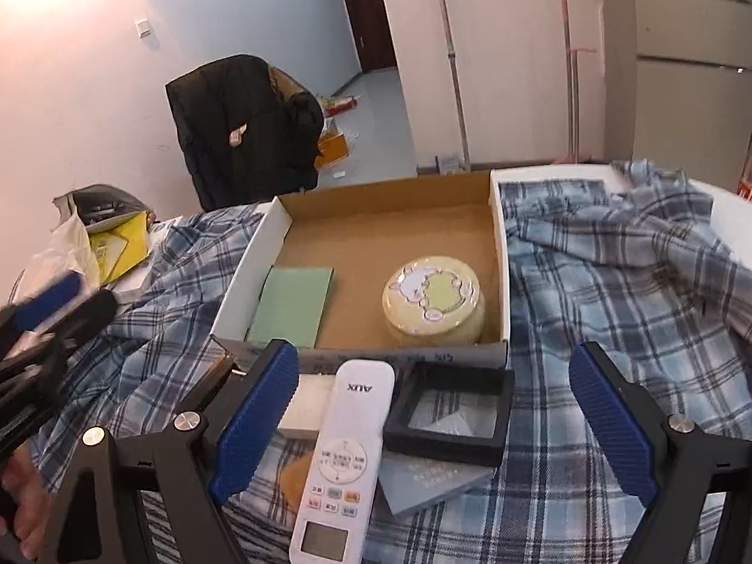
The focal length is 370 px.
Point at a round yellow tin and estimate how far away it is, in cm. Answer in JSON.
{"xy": [433, 301], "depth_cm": 25.0}
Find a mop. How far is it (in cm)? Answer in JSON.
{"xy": [450, 49], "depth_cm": 146.9}
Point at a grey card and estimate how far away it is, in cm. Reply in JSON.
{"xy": [433, 481], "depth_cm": 18.1}
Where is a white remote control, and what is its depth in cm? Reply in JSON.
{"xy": [342, 462], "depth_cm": 18.1}
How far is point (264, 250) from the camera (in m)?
0.36
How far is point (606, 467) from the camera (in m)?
0.18
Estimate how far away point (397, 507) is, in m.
0.17
